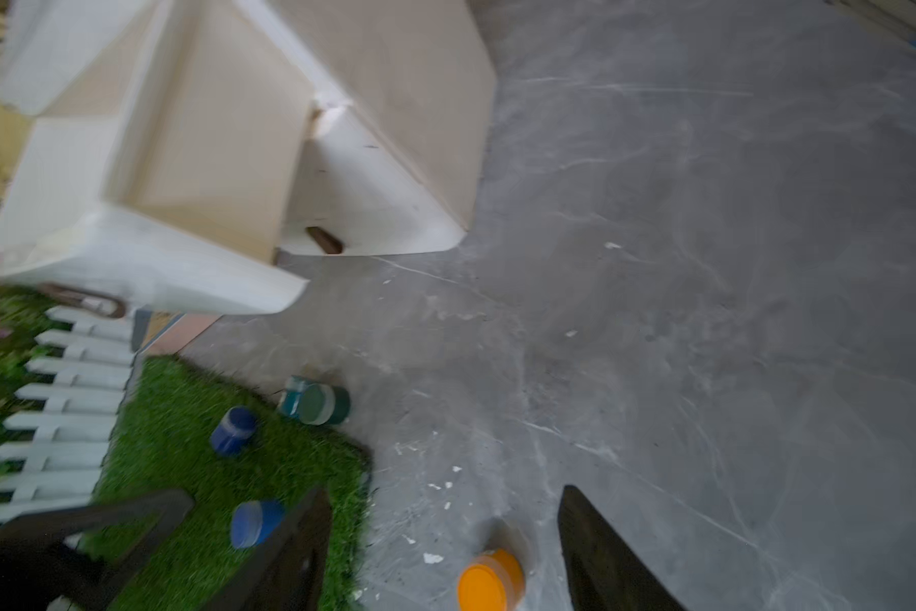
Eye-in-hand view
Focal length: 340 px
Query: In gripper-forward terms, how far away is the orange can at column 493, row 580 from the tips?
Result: 5.2 cm.
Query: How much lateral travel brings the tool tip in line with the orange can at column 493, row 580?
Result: 3.2 cm to the right.
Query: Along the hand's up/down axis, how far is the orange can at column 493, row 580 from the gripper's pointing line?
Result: 13.8 cm down.
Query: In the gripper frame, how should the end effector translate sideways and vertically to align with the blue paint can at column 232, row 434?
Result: 21.4 cm to the left, 18.0 cm down.
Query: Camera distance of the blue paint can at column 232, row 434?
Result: 35.4 cm.
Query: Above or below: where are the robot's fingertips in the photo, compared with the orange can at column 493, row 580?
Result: Above.
